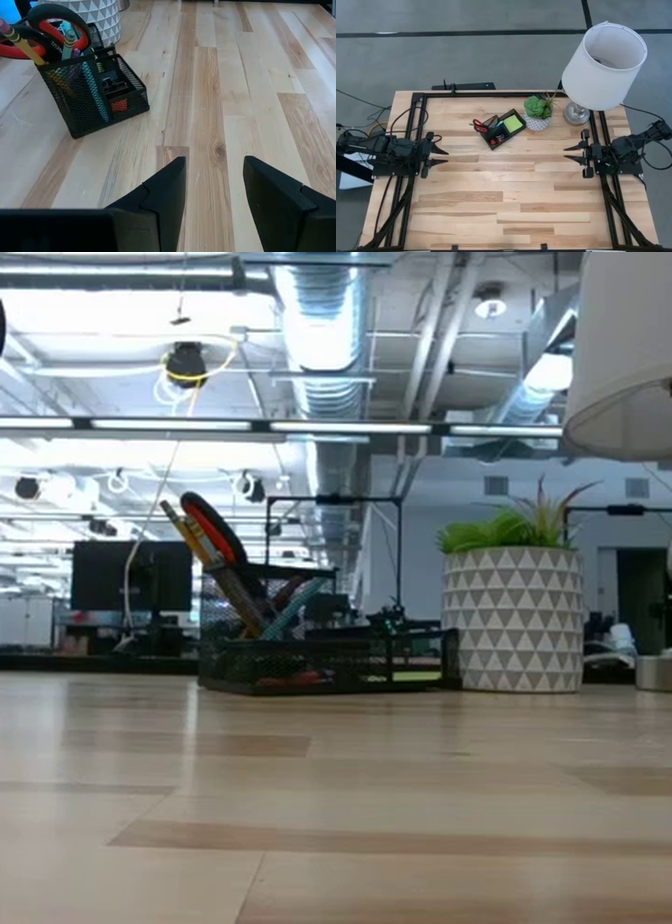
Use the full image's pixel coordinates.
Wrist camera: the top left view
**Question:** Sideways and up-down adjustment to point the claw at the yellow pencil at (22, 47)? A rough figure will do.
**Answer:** 15 centimeters left / 5 centimeters up

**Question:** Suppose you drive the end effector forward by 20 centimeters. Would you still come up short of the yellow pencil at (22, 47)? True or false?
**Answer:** False

